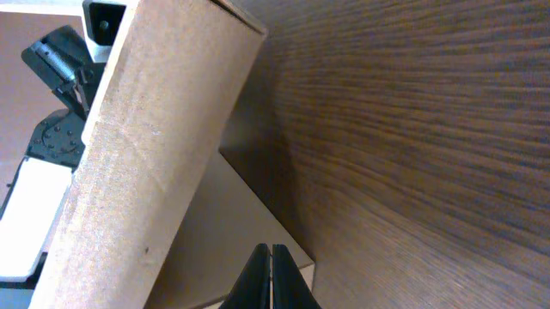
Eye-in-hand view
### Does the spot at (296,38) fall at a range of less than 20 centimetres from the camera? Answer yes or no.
yes

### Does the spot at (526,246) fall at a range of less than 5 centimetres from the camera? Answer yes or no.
no

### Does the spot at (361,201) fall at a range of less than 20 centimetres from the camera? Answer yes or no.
yes

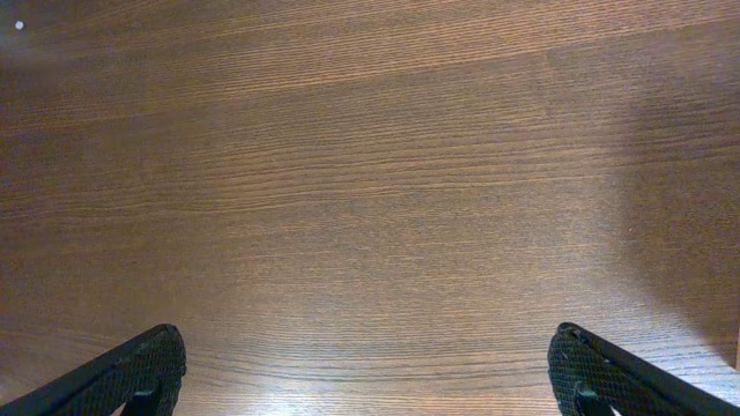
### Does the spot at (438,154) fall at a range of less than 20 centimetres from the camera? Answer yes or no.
no

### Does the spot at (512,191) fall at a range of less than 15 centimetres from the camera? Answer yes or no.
no

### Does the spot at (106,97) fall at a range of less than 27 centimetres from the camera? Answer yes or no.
no

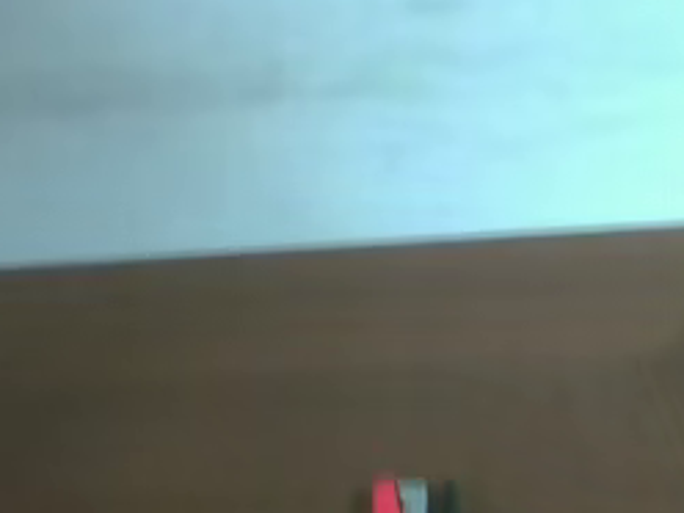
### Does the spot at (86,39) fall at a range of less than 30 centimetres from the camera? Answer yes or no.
no

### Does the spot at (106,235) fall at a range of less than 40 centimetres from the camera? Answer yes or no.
no

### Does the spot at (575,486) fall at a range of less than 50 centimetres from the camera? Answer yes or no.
yes

